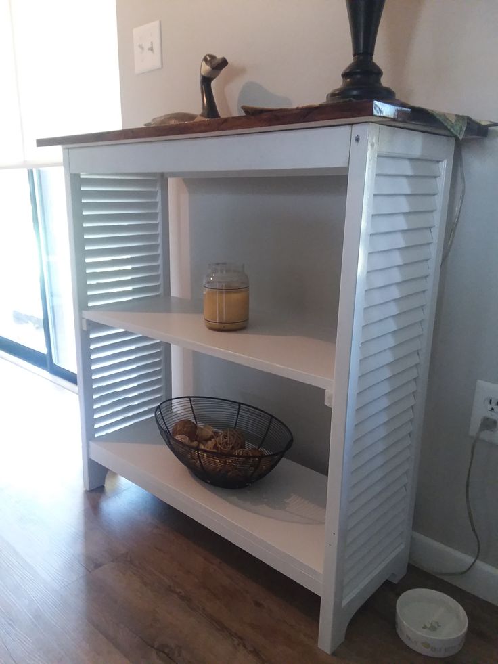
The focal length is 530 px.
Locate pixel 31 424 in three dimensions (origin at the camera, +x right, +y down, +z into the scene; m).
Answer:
(-0.76, 0.32, 1.85)

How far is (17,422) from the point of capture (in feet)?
6.08

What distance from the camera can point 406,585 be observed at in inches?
44.6

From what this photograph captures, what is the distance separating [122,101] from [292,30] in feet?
2.13

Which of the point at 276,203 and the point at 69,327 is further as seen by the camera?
the point at 69,327

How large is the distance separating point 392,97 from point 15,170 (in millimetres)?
1917

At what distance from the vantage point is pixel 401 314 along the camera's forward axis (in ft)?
3.02

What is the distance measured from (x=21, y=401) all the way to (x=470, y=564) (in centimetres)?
166

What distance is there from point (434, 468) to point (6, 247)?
2243 mm

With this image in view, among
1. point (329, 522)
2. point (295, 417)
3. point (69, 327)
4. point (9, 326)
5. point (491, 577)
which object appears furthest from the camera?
point (9, 326)

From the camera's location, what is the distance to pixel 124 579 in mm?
1127

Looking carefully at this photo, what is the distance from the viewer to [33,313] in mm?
2531

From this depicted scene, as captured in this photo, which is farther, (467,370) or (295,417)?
(295,417)

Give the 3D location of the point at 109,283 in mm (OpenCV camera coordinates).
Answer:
(-368, -127, 1398)

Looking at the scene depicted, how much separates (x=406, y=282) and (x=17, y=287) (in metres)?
2.19

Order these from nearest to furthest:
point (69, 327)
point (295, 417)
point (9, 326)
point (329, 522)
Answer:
point (329, 522), point (295, 417), point (69, 327), point (9, 326)

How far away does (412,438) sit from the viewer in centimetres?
106

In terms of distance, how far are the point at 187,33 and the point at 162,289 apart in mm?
671

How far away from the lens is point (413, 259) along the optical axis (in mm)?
910

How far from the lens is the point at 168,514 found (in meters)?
1.34

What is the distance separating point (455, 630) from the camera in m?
0.98

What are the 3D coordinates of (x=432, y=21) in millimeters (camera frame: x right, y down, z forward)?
(328, -555, 946)

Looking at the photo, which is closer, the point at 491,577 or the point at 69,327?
the point at 491,577
